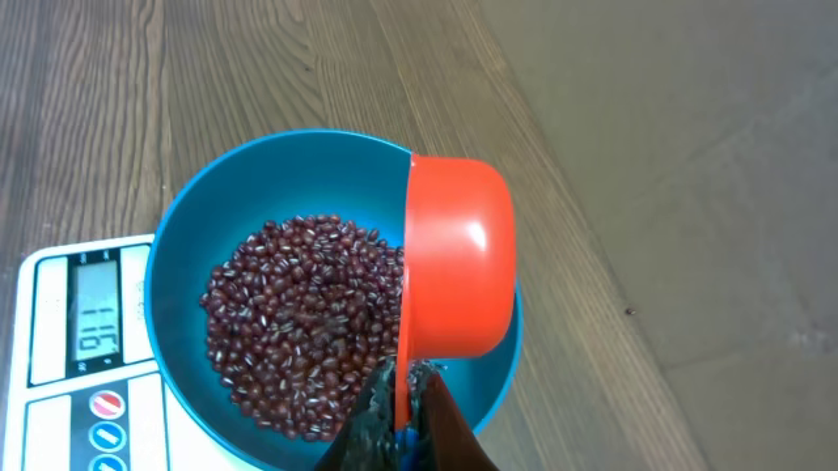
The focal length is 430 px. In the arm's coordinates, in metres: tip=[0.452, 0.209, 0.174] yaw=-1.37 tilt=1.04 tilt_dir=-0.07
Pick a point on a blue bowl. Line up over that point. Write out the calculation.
Blue bowl: at (318, 170)
Spot straight below the gripper: (301, 441)
Offset right in the picture ~ -0.014 m (measured in the arm's xy plane; from this camera angle, the point appears right of the landing spot)
Offset up in the picture ~ 0.137 m
Picture right, in the arm's axes = (cos(yaw), sin(yaw)) = (cos(-1.37), sin(-1.37)) = (0.199, -0.980)
Picture up, in the arm's axes = (-sin(yaw), cos(yaw)) = (0.980, 0.199)
Move = offset right * picture right + offset up * picture up = -0.014 * (0.199, -0.980) + 0.137 * (0.980, 0.199) = (0.131, 0.041) m
Target = tip + move = (0.452, 0.209) + (0.131, 0.041) = (0.583, 0.250) m
Distance to move = sqrt(0.131**2 + 0.041**2) = 0.137 m
Lined up before moving (within 0.02 m)? 0.137 >= 0.02, so no
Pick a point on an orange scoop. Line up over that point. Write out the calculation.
Orange scoop: at (458, 295)
Spot straight below the gripper: (301, 441)
Offset right in the picture ~ 0.009 m
Offset up in the picture ~ 0.022 m
Picture right, in the arm's axes = (cos(yaw), sin(yaw)) = (cos(-1.37), sin(-1.37)) = (0.199, -0.980)
Picture up, in the arm's axes = (-sin(yaw), cos(yaw)) = (0.980, 0.199)
Move = offset right * picture right + offset up * picture up = 0.009 * (0.199, -0.980) + 0.022 * (0.980, 0.199) = (0.023, -0.004) m
Target = tip + move = (0.452, 0.209) + (0.023, -0.004) = (0.475, 0.205) m
Distance to move = sqrt(0.023**2 + (-0.004)**2) = 0.023 m
Lined up before moving (within 0.02 m)? 0.023 >= 0.02, so no
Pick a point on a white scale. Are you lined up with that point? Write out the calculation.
White scale: at (97, 419)
Spot straight below the gripper: (301, 441)
Offset right in the picture ~ -0.089 m
Offset up in the picture ~ 0.008 m
Picture right, in the arm's axes = (cos(yaw), sin(yaw)) = (cos(-1.37), sin(-1.37)) = (0.199, -0.980)
Picture up, in the arm's axes = (-sin(yaw), cos(yaw)) = (0.980, 0.199)
Move = offset right * picture right + offset up * picture up = -0.089 * (0.199, -0.980) + 0.008 * (0.980, 0.199) = (-0.010, 0.089) m
Target = tip + move = (0.452, 0.209) + (-0.010, 0.089) = (0.442, 0.298) m
Distance to move = sqrt((-0.010)**2 + 0.089**2) = 0.090 m
Lined up (within 0.02 m)? 0.090 >= 0.02, so no
